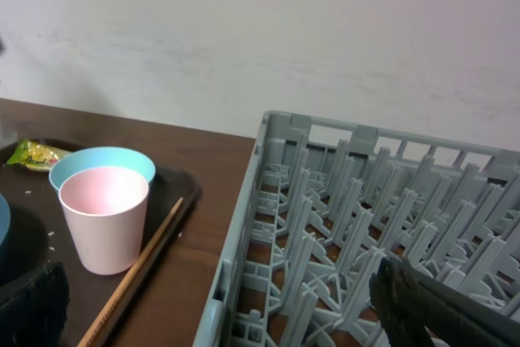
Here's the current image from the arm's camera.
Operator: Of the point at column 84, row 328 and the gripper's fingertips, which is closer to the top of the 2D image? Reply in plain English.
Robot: The gripper's fingertips are nearer the top of the 2D image than the point at column 84, row 328.
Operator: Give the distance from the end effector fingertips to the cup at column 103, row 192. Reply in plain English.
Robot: The gap from the gripper tips to the cup at column 103, row 192 is around 23.5 centimetres.
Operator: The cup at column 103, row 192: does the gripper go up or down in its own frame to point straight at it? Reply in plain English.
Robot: To aim directly at the cup at column 103, row 192, the end effector must shift, in its own frame, down.
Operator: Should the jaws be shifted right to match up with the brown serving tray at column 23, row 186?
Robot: no
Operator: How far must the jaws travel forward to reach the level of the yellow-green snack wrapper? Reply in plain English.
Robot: Ignoring sideways offset, the yellow-green snack wrapper is ahead of the fingertips along the approach axis by 34.4 centimetres.
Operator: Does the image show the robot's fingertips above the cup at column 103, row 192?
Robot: No.
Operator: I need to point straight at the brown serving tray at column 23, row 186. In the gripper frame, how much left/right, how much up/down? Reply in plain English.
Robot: To line the gripper up with the brown serving tray at column 23, row 186 in its own frame, it should move 25.0 centimetres left and 11.3 centimetres down.
